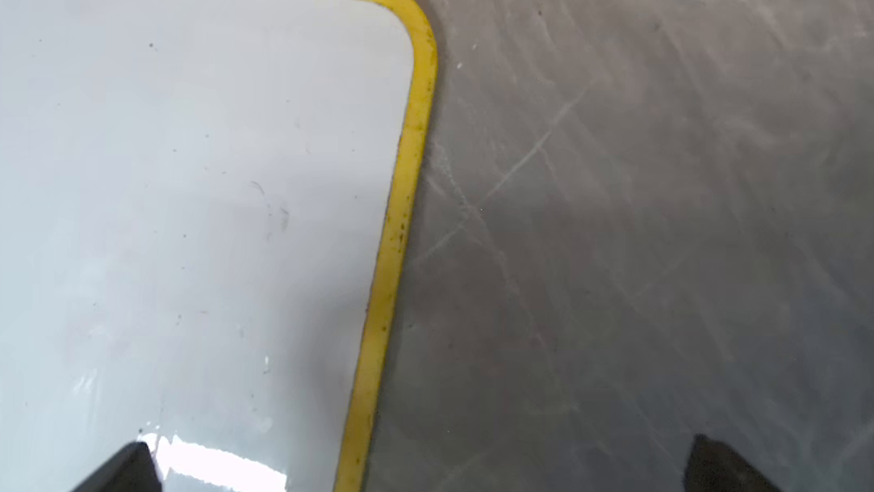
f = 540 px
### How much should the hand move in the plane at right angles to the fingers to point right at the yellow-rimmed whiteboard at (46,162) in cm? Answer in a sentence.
That's 10.6 cm left and 2.1 cm up.

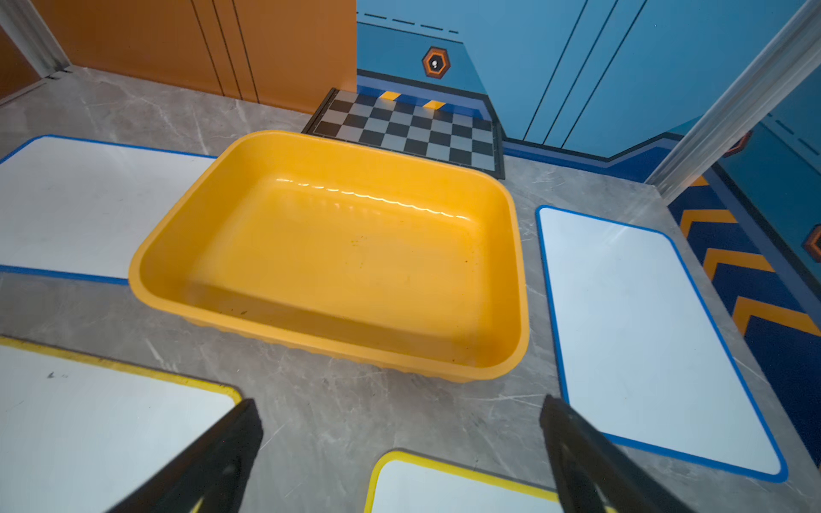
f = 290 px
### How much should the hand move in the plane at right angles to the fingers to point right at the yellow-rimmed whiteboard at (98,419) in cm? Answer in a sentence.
That's 25.6 cm left and 13.8 cm down.

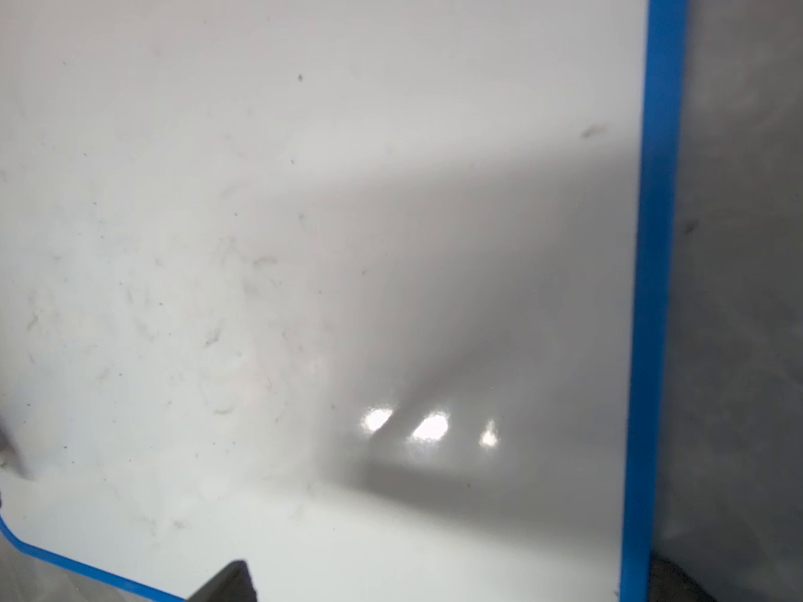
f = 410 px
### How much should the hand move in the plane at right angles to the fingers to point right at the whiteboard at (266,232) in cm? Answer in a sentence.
That's 5.1 cm left and 6.6 cm up.

